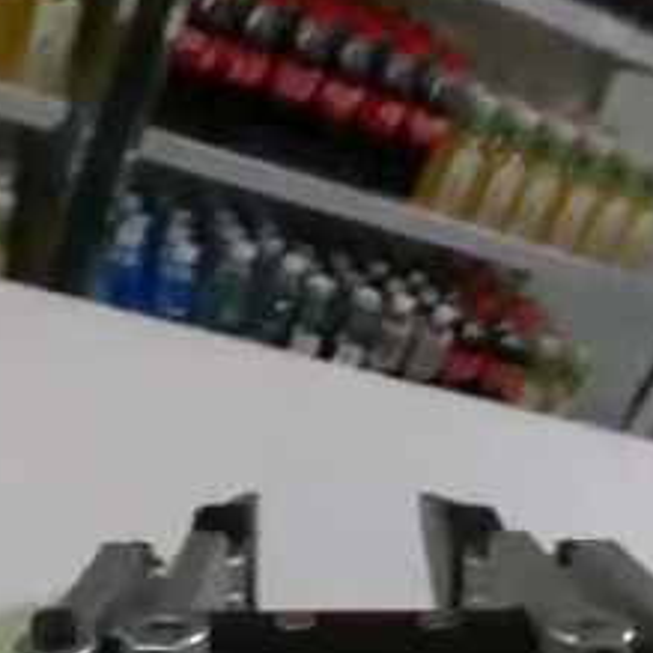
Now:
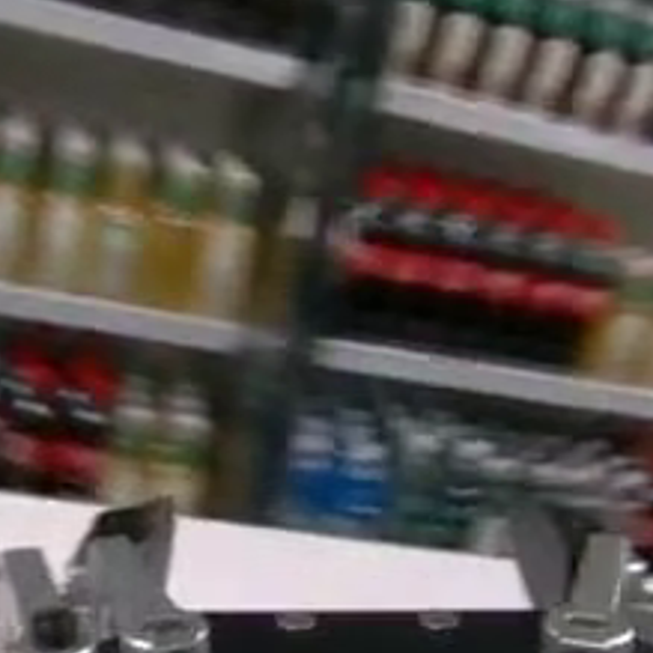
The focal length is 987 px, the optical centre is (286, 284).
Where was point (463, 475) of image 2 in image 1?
[286, 291]
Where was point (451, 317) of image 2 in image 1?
[288, 127]
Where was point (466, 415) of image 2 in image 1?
[294, 230]
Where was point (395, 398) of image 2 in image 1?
[223, 203]
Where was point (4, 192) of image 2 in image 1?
out of view
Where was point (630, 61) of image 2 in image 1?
out of view
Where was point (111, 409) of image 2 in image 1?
out of view
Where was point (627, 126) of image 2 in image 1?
out of view
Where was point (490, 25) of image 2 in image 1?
out of view
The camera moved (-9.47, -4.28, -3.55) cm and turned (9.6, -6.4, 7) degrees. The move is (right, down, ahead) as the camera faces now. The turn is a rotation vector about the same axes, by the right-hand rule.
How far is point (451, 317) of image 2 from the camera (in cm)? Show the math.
Match in image 1: (288, 127)
Lens distortion: small
Corrected for the turn = (288, 127) rotated by (-9.6, 6.4, -7) degrees = (389, 287)
Parallax in x = 389 - 451 = -62 px
Pixels from centre = 389 - 286 = 103 px
Depth = (focal length * move right - pixels from centre * move ahead) / parallax = (987 * (-9.47) - 103 * (-3.55)) / (-62) = (-9346.89 - (-365.65)) / (-62) = -8981.24 / (-62) = 144.9 cm
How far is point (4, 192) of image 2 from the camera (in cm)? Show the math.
Match in image 1: out of view, so can't triangulate
Depth: about 125.3 cm
